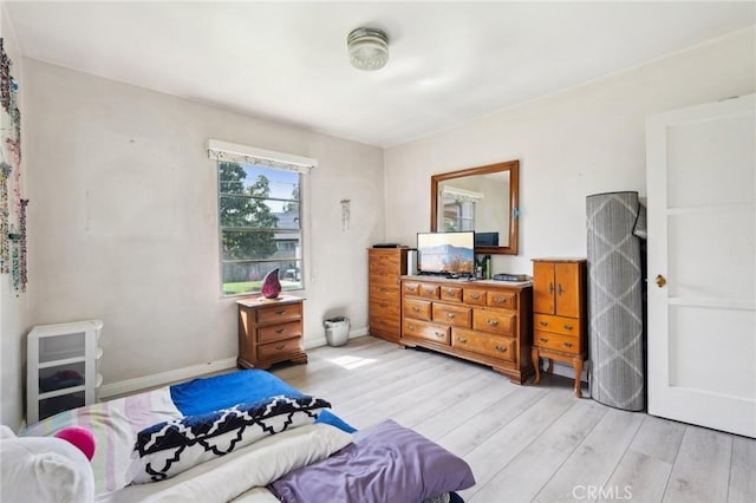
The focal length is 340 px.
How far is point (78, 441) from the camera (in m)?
1.152
